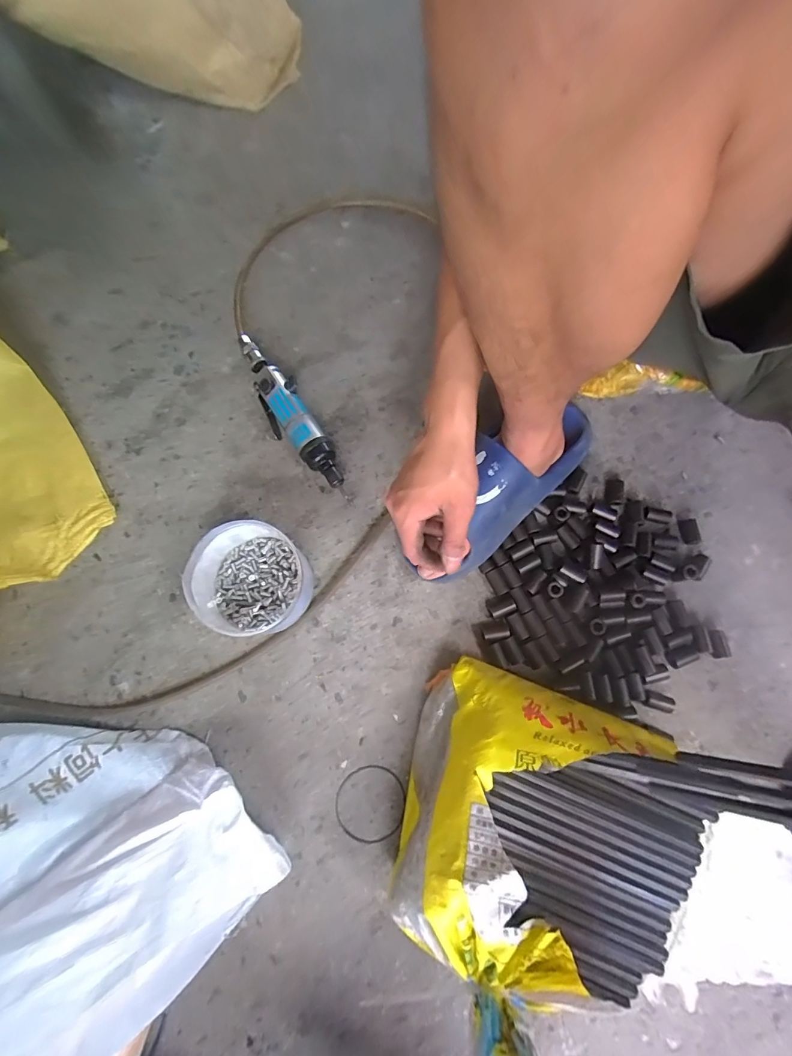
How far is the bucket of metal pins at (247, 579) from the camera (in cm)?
47.6
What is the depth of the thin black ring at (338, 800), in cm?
46.3
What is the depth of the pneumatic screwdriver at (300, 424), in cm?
54.7
